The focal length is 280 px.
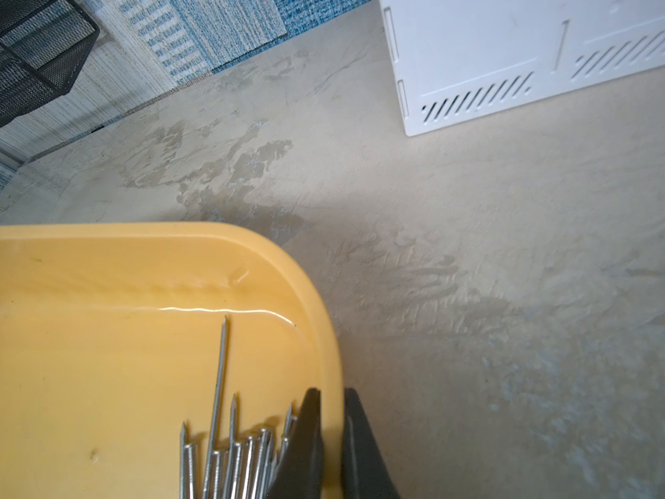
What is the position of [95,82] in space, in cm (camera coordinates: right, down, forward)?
(-37.7, -24.8, 43.9)

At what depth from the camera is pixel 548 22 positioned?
0.14 m

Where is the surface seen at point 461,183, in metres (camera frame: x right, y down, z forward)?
(0.075, -0.036, 0.164)

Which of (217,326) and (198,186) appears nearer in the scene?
(217,326)

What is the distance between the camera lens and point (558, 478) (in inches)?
3.88

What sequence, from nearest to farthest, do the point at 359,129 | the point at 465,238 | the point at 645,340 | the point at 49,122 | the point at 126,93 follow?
the point at 645,340 → the point at 465,238 → the point at 359,129 → the point at 126,93 → the point at 49,122

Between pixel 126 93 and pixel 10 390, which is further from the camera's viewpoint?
pixel 126 93

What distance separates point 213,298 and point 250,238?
0.07 meters

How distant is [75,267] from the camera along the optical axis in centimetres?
15.0

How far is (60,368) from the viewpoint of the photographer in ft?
0.54

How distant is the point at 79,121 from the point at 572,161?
70.0 cm

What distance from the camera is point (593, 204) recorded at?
13.3cm

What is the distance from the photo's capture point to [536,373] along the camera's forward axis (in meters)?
0.11

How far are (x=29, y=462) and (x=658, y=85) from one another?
1.262ft

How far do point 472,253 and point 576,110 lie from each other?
0.327 ft

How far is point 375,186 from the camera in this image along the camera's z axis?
18.7cm

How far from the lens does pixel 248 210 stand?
0.735 feet
